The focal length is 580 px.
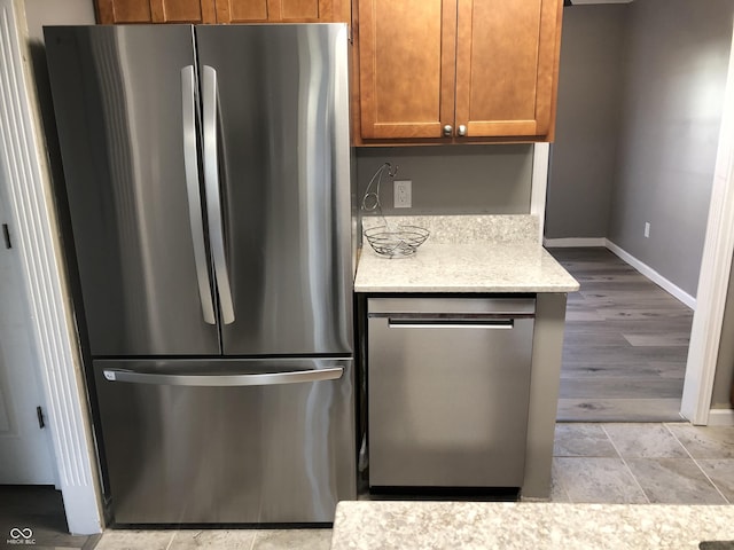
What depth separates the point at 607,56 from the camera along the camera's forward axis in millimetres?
5656

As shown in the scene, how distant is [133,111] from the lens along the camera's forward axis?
1.74 m

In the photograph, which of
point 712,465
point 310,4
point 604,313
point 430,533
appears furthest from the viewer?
point 604,313

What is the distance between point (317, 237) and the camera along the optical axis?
6.00ft

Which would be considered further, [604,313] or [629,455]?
[604,313]

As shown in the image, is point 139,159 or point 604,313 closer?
point 139,159

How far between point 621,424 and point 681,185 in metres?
2.47

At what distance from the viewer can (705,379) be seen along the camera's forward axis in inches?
106

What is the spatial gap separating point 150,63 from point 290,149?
47 cm

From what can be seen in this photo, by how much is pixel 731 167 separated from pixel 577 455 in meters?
1.37

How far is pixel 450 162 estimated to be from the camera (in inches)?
98.9

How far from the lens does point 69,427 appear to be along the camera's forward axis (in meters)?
1.99

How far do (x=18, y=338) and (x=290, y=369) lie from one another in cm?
110

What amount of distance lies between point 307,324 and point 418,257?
1.98 ft

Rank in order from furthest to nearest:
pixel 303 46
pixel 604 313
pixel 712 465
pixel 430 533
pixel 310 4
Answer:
pixel 604 313, pixel 712 465, pixel 310 4, pixel 303 46, pixel 430 533

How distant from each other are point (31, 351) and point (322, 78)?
154 cm

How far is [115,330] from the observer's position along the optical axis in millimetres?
1930

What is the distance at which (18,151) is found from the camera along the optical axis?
1.75 metres

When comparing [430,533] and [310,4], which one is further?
[310,4]

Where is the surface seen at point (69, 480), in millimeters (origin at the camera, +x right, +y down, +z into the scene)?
(-1045, 723, 2045)

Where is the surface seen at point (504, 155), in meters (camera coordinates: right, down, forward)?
(0.59, -0.51, 2.49)

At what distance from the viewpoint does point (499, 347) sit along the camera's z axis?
6.59ft

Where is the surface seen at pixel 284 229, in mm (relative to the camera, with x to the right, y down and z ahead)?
(-257, -142, 1822)
